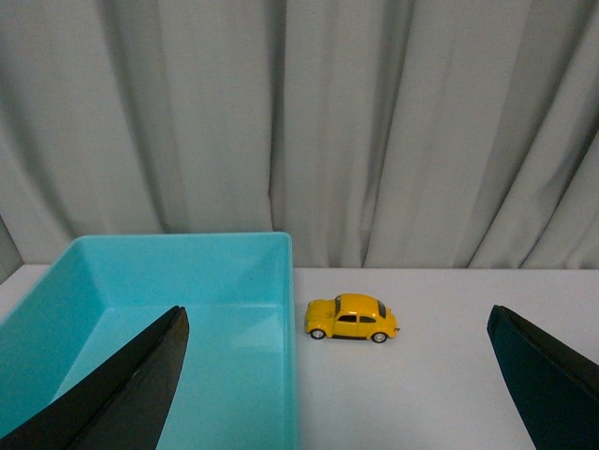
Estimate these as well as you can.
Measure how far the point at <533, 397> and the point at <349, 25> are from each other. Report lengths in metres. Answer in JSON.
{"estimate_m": 0.357}
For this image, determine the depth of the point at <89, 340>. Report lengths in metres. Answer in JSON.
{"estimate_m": 0.418}
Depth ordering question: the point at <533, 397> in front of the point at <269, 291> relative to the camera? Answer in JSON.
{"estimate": true}
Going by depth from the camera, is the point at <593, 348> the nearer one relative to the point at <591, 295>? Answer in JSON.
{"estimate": true}
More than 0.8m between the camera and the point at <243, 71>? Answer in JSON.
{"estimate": false}
